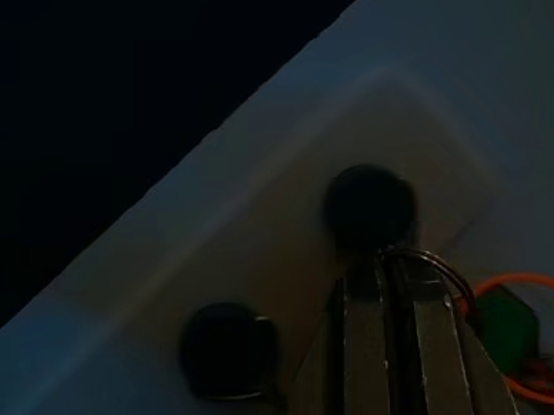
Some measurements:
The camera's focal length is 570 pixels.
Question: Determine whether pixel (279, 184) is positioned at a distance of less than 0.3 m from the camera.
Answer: yes

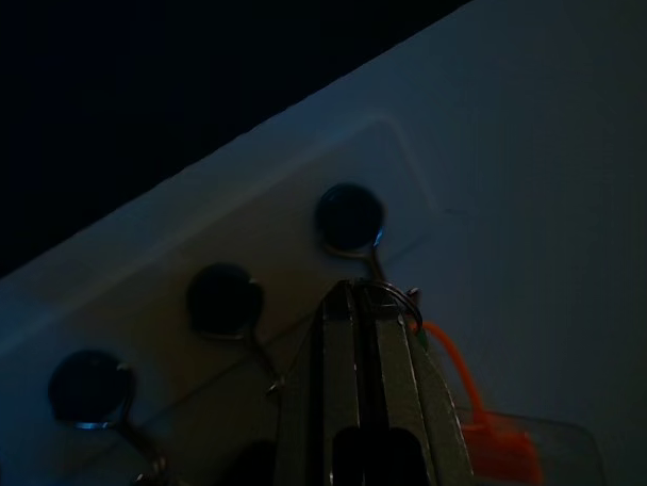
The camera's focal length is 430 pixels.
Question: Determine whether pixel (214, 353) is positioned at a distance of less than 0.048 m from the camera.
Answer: no

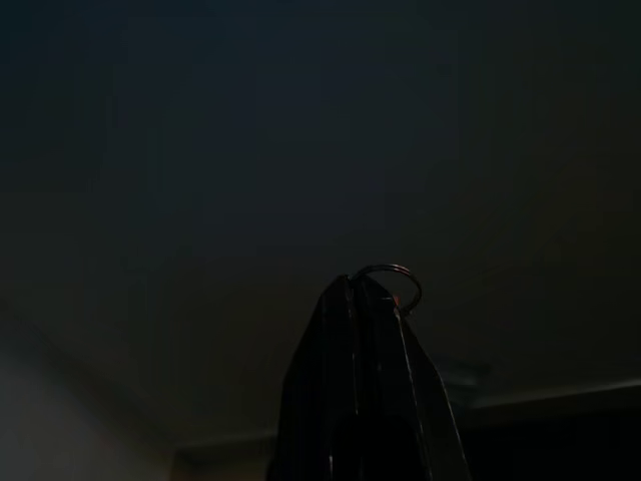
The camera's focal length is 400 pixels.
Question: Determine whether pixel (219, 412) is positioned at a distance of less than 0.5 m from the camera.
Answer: no

